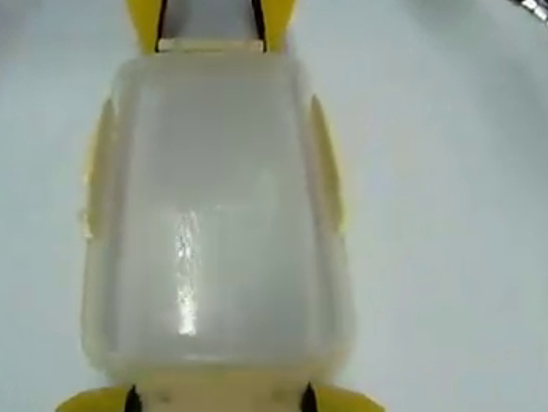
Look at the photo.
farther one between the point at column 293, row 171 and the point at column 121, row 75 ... point at column 121, row 75
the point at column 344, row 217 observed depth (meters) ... 0.16
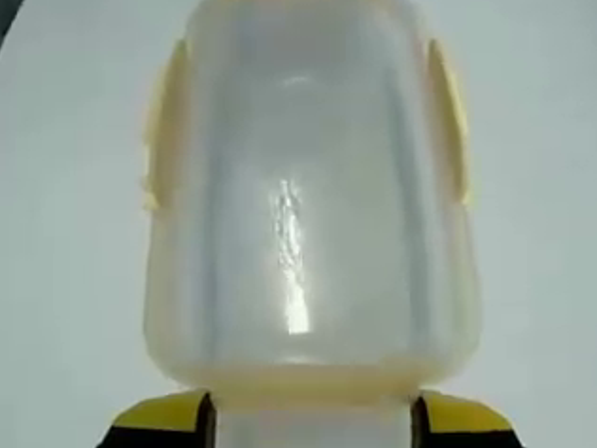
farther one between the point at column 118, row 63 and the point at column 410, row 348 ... point at column 118, row 63
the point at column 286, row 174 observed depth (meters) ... 0.20
